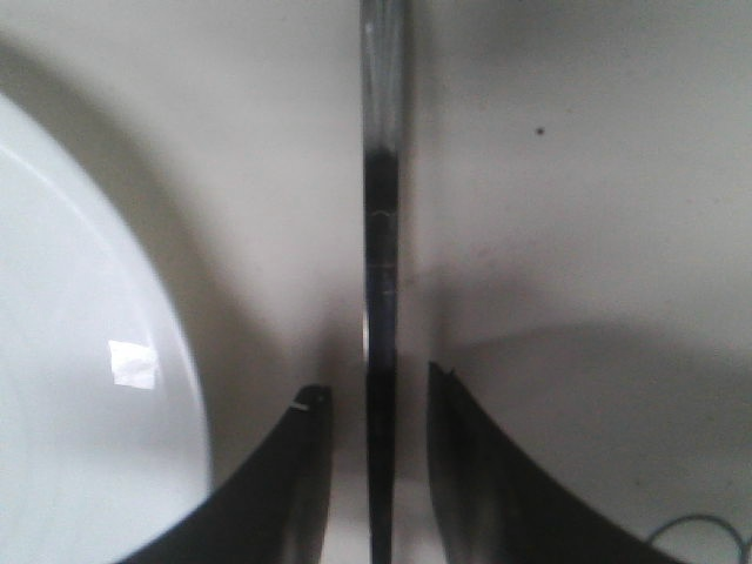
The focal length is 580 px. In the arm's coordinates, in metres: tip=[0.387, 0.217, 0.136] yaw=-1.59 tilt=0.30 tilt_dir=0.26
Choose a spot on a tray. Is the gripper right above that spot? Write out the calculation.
Tray: pixel (82, 353)
Where the gripper would land: (390, 411)
Error right in the picture ≈ -0.065 m
Error up in the picture ≈ 0.015 m
Picture right, in the arm's axes = (cos(yaw), sin(yaw)) = (cos(-1.59), sin(-1.59)) = (-0.019, -1.000)
Picture up, in the arm's axes = (-sin(yaw), cos(yaw)) = (1.000, -0.019)
Move = error right × picture right + error up × picture up = -0.065 × (-0.019, -1.000) + 0.015 × (1.000, -0.019) = (0.016, 0.065) m
Target = tip + move = (0.387, 0.217) + (0.016, 0.065) = (0.403, 0.282) m
Distance to move = √(0.016² + 0.065²) = 0.067 m
Lined up (within 0.02 m)? 0.067 ≥ 0.02, so no
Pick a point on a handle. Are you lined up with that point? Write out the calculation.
Handle: pixel (382, 235)
Where the gripper would land: (390, 411)
Error right in the picture ≈ -0.001 m
Error up in the picture ≈ 0.038 m
Picture right, in the arm's axes = (cos(yaw), sin(yaw)) = (cos(-1.59), sin(-1.59)) = (-0.019, -1.000)
Picture up, in the arm's axes = (-sin(yaw), cos(yaw)) = (1.000, -0.019)
Move = error right × picture right + error up × picture up = -0.001 × (-0.019, -1.000) + 0.038 × (1.000, -0.019) = (0.038, 0.000) m
Target = tip + move = (0.387, 0.217) + (0.038, 0.000) = (0.425, 0.217) m
Distance to move = √(0.038² + 0.000²) = 0.038 m
Lined up (within 0.02 m)? 0.038 ≥ 0.02, so no
